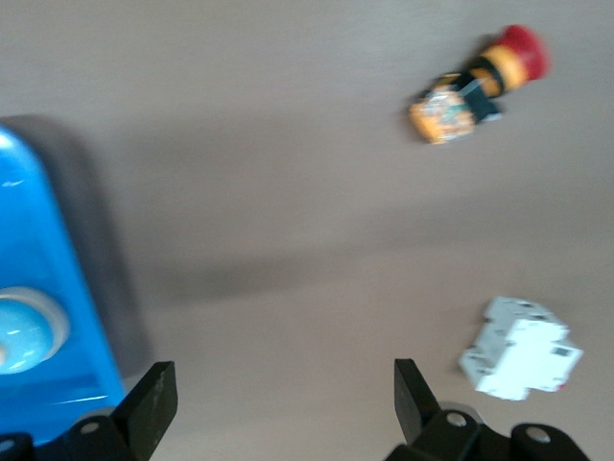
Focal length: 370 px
A lid slides in horizontally and hides the bell at (23, 331) only after hiding the white breaker at (521, 348). From which side of the image does it enter: left or right?

Right

Reading across the image the way English is read, which one comes earlier, the bell at (23, 331) or the white breaker at (521, 348)?

The bell

